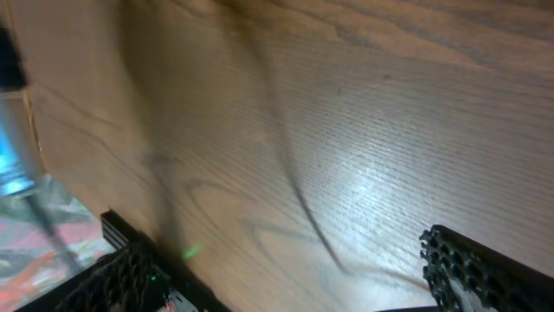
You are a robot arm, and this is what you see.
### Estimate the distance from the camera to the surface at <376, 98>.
21.1 centimeters

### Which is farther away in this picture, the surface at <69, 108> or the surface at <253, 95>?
the surface at <69, 108>

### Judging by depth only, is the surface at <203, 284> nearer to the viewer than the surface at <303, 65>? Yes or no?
no

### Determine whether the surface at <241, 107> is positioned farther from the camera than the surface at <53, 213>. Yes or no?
no

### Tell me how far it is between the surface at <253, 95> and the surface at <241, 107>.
2.0 centimeters

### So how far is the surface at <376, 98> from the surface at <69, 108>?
57.8 centimeters

